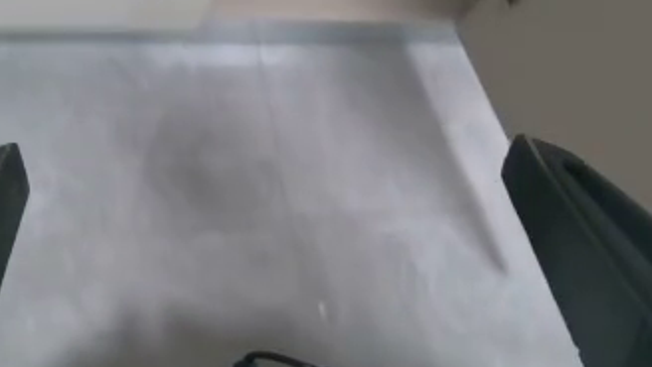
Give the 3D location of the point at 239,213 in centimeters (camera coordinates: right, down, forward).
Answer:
(-11.8, 4.1, 85.1)

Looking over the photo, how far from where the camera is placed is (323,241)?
88.5 cm

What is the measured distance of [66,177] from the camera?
77.4 centimetres

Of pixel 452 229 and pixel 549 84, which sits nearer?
pixel 549 84

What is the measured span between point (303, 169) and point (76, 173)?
31.2 centimetres

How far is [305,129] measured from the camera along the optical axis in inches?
36.74

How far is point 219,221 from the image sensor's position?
837 millimetres

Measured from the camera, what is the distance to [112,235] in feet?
2.54

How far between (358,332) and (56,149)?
0.46 meters

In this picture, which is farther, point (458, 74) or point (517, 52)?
point (458, 74)

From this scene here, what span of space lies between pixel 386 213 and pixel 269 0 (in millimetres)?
340

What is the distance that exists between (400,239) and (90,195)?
0.43 meters

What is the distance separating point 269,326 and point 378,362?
15.5 cm

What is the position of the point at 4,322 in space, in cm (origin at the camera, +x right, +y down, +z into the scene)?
(-37.1, 16.2, 68.9)

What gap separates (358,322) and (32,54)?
56.4 centimetres

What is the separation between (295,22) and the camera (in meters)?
0.84

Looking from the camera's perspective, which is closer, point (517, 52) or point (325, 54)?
point (517, 52)

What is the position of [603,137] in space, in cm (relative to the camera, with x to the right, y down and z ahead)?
(30.9, -5.1, 77.9)

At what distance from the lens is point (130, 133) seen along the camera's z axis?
2.713 ft

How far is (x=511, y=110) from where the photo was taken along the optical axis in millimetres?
880

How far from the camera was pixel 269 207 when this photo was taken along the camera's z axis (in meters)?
0.87
